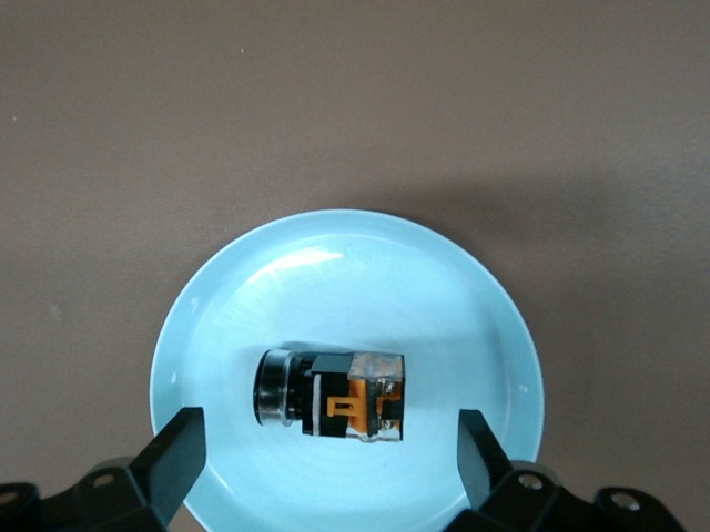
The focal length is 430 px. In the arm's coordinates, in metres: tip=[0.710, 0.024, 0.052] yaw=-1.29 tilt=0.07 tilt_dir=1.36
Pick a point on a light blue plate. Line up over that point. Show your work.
Light blue plate: at (356, 279)
Spot straight below the gripper: (337, 412)
Error right in the image: about 0.009 m
Error up in the image: about 0.056 m
Image right, in the arm's axes = (cos(yaw), sin(yaw)) = (cos(-1.29), sin(-1.29)) = (0.277, -0.961)
Image up, in the arm's axes = (-sin(yaw), cos(yaw)) = (0.961, 0.277)
Move = error right * image right + error up * image up = 0.009 * (0.277, -0.961) + 0.056 * (0.961, 0.277) = (0.056, 0.007) m
Target = tip + move = (0.710, 0.024) + (0.056, 0.007) = (0.766, 0.031) m
Distance to move = sqrt(0.056^2 + 0.007^2) = 0.056 m
Lined up already (within 0.02 m)? 0.056 >= 0.02, so no
